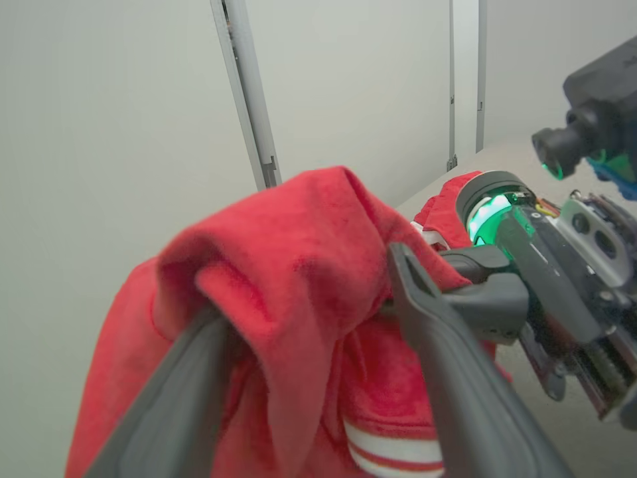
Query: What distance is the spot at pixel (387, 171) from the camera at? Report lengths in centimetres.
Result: 115.1 centimetres
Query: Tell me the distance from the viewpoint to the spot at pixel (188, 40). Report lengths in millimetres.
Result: 581 millimetres
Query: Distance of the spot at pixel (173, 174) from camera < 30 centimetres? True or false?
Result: false
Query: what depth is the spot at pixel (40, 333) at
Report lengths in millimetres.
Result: 513 millimetres
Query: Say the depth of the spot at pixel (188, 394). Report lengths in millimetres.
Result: 68 millimetres
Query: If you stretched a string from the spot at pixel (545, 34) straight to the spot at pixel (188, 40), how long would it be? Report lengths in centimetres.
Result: 105.9 centimetres
